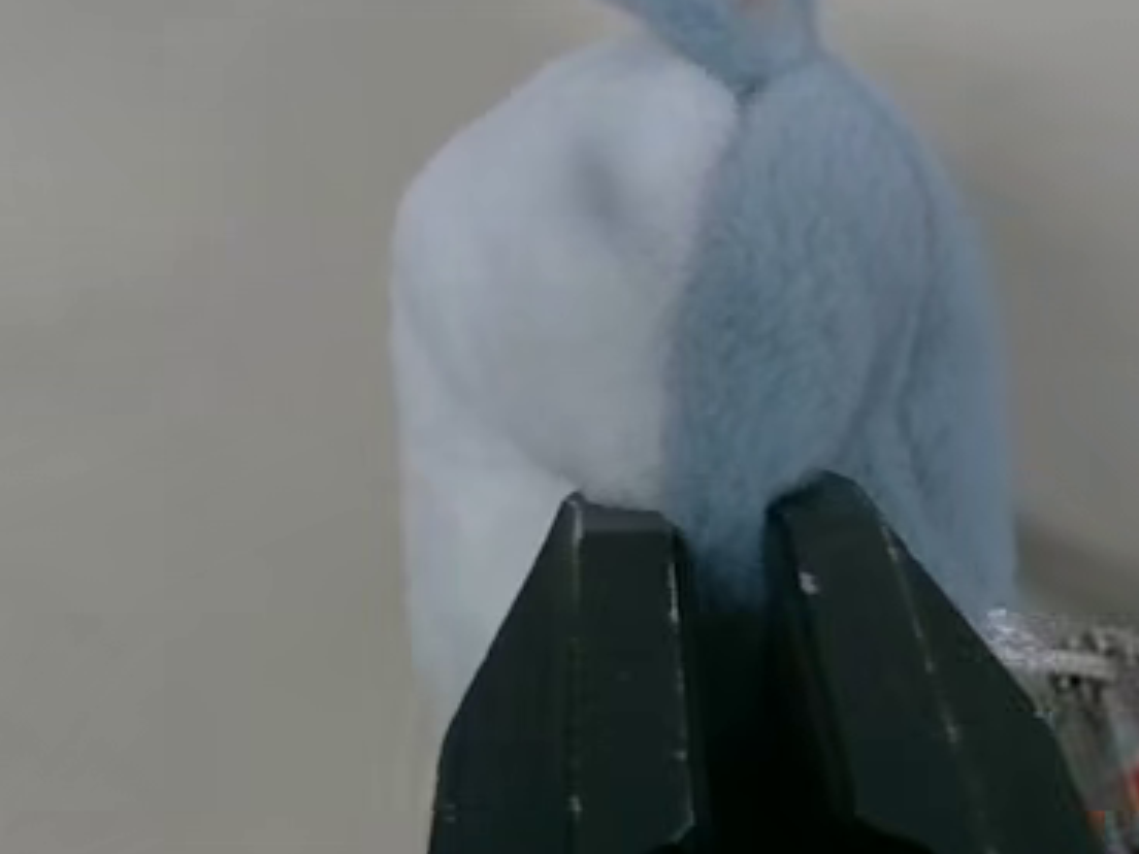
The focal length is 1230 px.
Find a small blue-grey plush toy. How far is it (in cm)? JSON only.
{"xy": [694, 273], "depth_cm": 8.6}
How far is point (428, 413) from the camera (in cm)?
10.5
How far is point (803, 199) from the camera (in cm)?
8.8
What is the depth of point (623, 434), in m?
0.09
